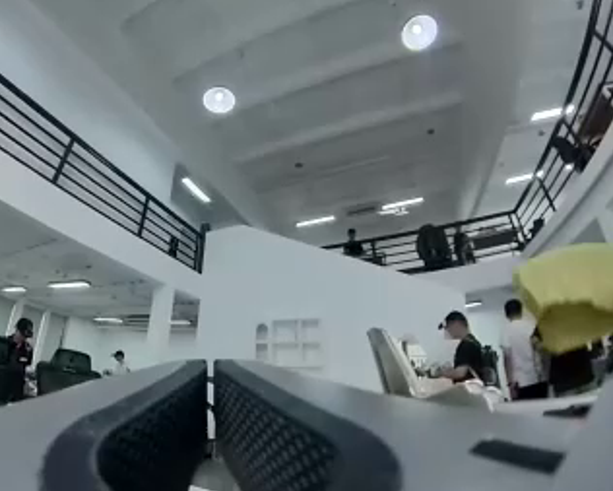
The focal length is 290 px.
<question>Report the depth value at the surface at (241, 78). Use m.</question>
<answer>Around 4.851 meters.</answer>
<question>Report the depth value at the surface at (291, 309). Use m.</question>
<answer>Around 4.293 meters.</answer>
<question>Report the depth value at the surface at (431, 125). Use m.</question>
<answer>Around 6.532 meters.</answer>
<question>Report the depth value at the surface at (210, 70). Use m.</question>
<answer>Around 4.559 meters.</answer>
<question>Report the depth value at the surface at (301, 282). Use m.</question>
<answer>Around 4.425 meters.</answer>
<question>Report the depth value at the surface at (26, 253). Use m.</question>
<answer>Around 3.026 meters.</answer>
